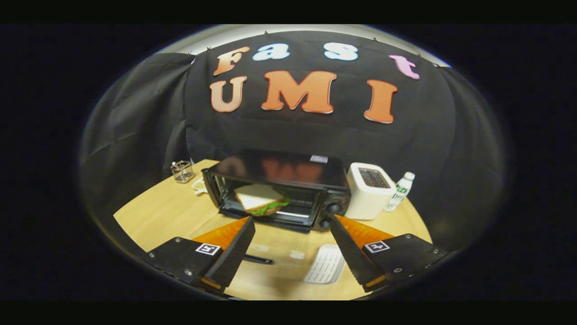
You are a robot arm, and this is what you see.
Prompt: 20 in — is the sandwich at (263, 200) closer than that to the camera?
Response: Yes.

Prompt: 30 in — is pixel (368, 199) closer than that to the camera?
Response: Yes.

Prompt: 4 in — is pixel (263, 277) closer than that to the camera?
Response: No.

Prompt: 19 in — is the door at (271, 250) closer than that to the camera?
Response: Yes.

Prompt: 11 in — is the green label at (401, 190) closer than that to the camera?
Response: No.

